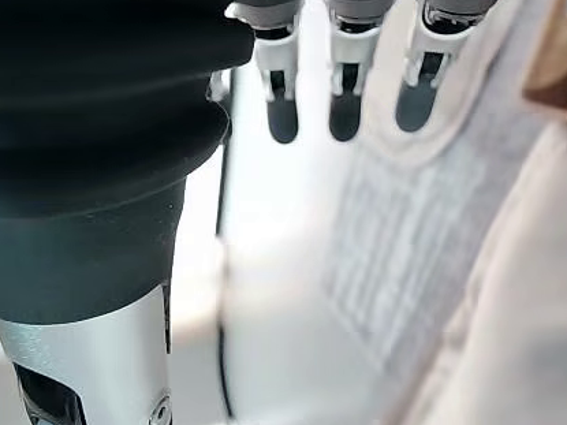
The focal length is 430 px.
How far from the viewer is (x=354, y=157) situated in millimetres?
1192

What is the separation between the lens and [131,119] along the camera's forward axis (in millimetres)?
55

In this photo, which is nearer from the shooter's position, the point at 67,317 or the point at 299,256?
the point at 67,317

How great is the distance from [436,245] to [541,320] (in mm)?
594

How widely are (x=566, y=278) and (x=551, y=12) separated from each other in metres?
0.281

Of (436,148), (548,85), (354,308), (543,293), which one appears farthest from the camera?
(354,308)

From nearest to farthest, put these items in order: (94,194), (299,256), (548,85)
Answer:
(94,194)
(548,85)
(299,256)

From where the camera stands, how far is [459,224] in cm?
87.6

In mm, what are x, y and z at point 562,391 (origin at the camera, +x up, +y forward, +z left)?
(-137, 319, -213)

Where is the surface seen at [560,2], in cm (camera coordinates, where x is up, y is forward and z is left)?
(21.5, 45.6, -28.5)

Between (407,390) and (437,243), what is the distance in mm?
343

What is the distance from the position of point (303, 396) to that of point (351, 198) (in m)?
0.820

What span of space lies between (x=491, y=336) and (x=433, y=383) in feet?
0.868

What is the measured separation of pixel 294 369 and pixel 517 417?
1.375m

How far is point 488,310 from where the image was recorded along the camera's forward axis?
0.412 m

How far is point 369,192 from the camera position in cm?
114.0

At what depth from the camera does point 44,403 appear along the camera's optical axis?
0.075 metres

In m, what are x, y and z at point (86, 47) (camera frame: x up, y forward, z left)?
(0.018, 0.047, 0.021)

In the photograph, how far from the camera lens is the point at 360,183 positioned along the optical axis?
3.864 feet

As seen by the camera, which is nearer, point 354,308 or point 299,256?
point 354,308

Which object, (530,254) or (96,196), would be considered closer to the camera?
(96,196)

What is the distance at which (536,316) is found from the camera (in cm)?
36.1

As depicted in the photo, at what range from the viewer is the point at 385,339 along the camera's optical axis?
1.111 metres
